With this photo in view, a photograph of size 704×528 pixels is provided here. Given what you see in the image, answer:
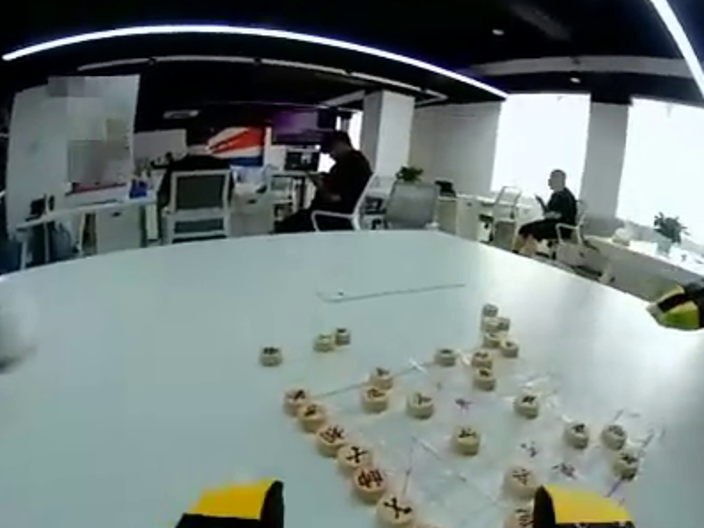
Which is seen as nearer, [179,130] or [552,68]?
[552,68]

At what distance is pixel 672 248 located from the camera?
221.8cm

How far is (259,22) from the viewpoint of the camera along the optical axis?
337.7 cm

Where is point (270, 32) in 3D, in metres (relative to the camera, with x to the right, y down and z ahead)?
(-0.963, -2.576, 3.505)

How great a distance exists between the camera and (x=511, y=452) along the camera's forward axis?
259mm

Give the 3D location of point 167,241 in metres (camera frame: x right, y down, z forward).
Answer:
(-1.382, -0.203, 2.564)

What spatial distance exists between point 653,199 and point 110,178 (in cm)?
583.4

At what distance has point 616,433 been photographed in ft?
0.839

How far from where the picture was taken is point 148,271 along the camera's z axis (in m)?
0.724

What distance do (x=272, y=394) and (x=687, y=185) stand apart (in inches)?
184.03

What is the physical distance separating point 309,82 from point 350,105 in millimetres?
1059

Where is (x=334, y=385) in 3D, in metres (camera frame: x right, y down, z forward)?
(-0.019, 0.120, 0.359)

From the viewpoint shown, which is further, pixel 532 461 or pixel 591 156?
pixel 591 156

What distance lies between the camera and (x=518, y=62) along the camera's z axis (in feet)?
12.668

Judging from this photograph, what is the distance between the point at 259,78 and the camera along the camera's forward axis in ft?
17.752

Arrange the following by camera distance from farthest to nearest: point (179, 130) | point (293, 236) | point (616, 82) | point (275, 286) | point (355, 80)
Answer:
point (355, 80), point (179, 130), point (616, 82), point (293, 236), point (275, 286)

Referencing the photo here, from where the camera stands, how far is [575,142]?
4.101 m

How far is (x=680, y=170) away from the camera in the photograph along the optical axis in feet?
9.631

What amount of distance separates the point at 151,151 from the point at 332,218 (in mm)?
4016

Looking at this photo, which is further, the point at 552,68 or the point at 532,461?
the point at 552,68

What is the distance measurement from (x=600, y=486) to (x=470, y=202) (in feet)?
14.053

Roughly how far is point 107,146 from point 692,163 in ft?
20.263

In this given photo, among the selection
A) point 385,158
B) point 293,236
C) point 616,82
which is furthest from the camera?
point 385,158
